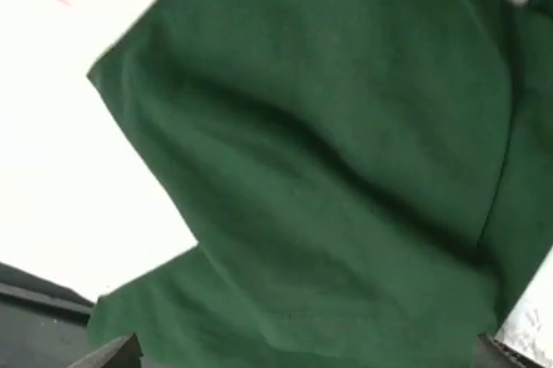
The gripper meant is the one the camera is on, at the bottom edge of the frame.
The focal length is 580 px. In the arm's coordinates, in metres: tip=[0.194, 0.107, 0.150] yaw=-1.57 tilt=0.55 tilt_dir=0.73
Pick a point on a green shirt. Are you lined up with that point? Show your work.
Green shirt: at (376, 139)
Going straight down, the gripper lands at: (419, 194)
Error right in the picture ~ -0.021 m
Error up in the picture ~ 0.022 m
Picture right, in the arm's axes = (cos(yaw), sin(yaw)) = (cos(-1.57), sin(-1.57)) = (0.001, -1.000)
Picture up, in the arm's axes = (-sin(yaw), cos(yaw)) = (1.000, 0.001)
Move = error right * picture right + error up * picture up = -0.021 * (0.001, -1.000) + 0.022 * (1.000, 0.001) = (0.022, 0.021) m
Goal = tip + move = (0.194, 0.107) + (0.022, 0.021) = (0.216, 0.128) m
Distance to move = sqrt(0.022**2 + 0.021**2) = 0.030 m
Lined up (within 0.02 m)? 0.030 >= 0.02, so no
